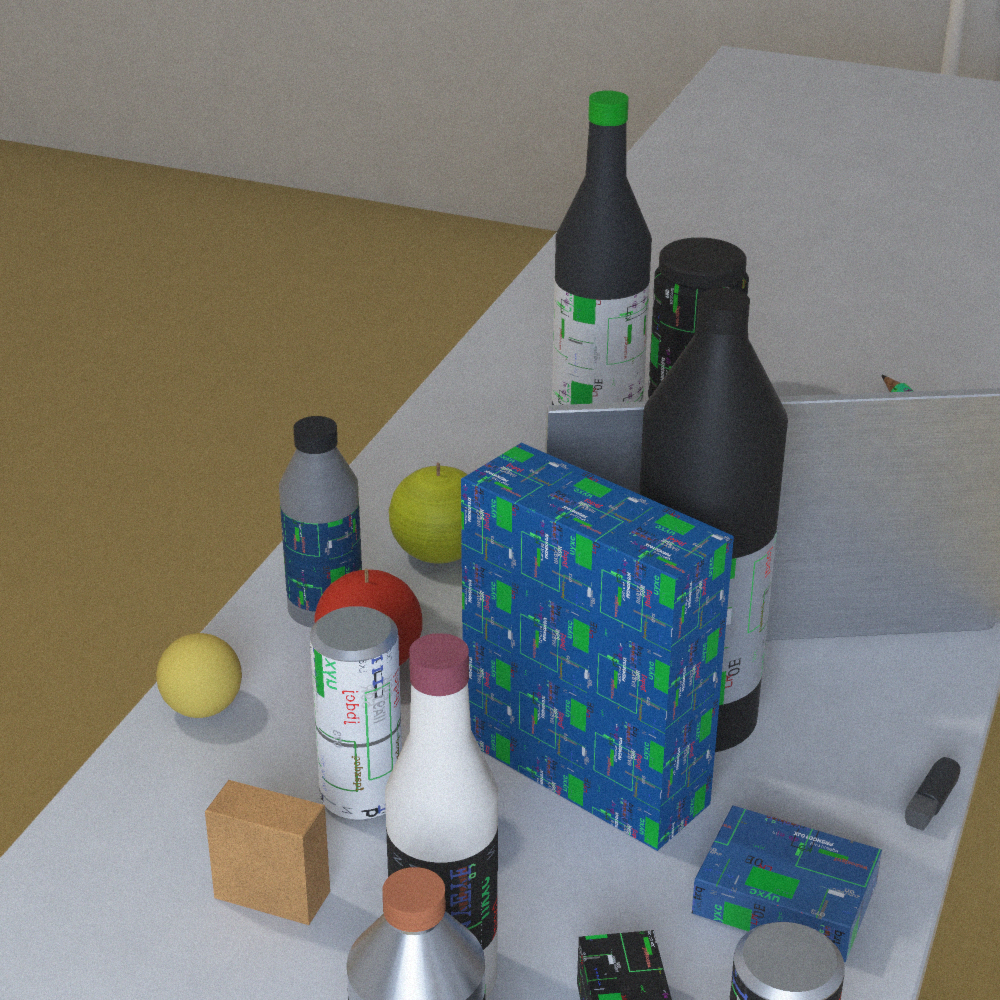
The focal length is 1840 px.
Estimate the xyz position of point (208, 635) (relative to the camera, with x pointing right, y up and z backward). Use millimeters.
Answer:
(-195, -91, -1230)

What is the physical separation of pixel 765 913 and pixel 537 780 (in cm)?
18.7

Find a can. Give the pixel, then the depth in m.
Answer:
(356, 709), 1.103 m

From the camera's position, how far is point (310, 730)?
1.23 metres

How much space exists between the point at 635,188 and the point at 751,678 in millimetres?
926

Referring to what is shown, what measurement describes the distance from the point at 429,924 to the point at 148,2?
3.35 meters

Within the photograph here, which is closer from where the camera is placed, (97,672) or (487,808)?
(487,808)

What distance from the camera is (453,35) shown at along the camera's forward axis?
3.68m

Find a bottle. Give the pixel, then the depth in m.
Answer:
[446, 794], 0.946 m

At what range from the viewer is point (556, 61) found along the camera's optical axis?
11.888 ft

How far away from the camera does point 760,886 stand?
1.07 m

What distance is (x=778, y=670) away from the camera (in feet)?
4.22

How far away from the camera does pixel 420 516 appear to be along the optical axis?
1355mm

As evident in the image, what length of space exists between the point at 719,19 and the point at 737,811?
8.506ft

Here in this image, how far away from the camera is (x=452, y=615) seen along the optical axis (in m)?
1.34

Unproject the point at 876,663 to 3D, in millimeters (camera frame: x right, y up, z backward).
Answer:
(265, -115, -1295)

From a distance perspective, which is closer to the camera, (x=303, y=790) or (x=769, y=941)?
(x=769, y=941)

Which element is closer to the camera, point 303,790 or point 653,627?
point 653,627

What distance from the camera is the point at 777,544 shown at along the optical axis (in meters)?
1.26
